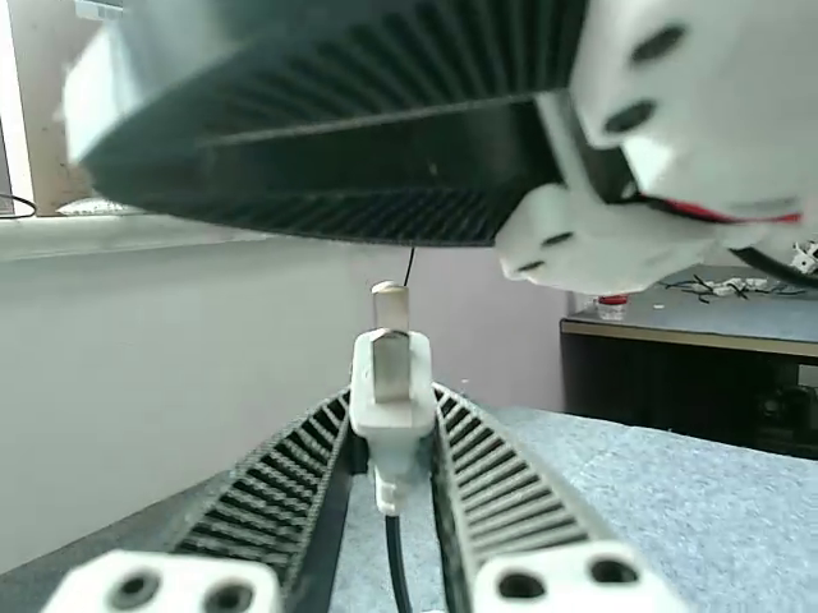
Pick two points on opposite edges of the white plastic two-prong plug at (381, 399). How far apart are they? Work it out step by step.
Physical span ≈ 1.7 cm
Opposite edges: (350, 399), (435, 399)
Span in pixels = 435 − 350 = 85 px
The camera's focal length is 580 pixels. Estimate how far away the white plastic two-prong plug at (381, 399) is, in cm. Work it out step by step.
Depth = focal length × physical span / span in pixels = 580 × 1.7 / 85 = 11.6 cm
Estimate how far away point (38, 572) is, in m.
0.452
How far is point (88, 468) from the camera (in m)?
0.487
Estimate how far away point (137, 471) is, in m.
0.520
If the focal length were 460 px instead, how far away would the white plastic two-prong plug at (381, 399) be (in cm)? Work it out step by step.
Depth = focal length × physical span / span in pixels = 460 × 1.7 / 85 = 9.2 cm
